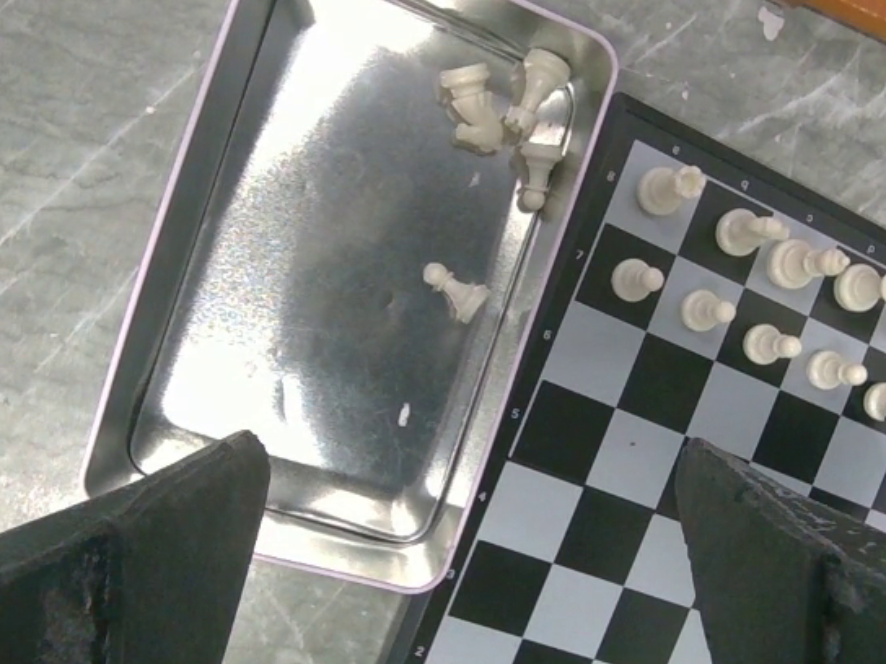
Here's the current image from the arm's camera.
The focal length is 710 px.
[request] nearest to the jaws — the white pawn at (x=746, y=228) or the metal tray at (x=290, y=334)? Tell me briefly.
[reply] Closest is the metal tray.
